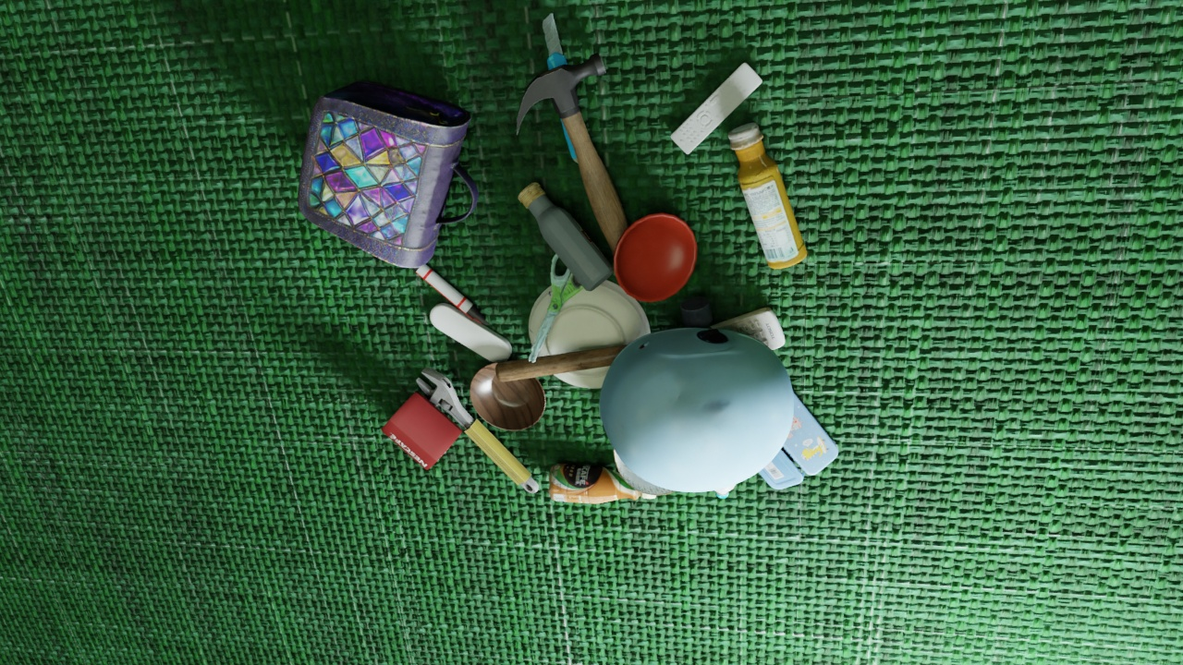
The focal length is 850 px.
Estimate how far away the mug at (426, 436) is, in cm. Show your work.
Edge pixels: (397, 410), (446, 452)
Actual size parallel to the image plane ≈ 10.2 cm
Size in pixels = √((446 − 397)² + (452 − 410)²) = 65 px
Depth = focal length × actual size / size in pixels = 850 × 10.2 / 65 = 133.4 cm
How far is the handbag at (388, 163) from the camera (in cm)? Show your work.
Edge pixels: (387, 85), (387, 262)
Actual size parallel to the image plane ≈ 23.6 cm
Size in pixels = 262 − 85 = 177 px
Depth = focal length × actual size / size in pixels = 850 × 23.6 / 177 = 113.3 cm
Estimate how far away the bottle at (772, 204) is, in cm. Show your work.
Edge pixels: (741, 125), (791, 266)
Actual size parallel to the image plane ≈ 19.2 cm
Size in pixels = √((791 − 741)² + (266 − 125)²) = 150 px
Depth = focal length × actual size / size in pixels = 850 × 19.2 / 150 = 108.8 cm
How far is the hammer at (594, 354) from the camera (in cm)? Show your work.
Edge pixels: (502, 381), (710, 308)
Actual size parallel to the image plane ≈ 31.3 cm
Size in pixels = √((710 − 502)² + (381 − 308)²) = 220 px
Depth = focal length × actual size / size in pixels = 850 × 31.3 / 220 = 120.9 cm
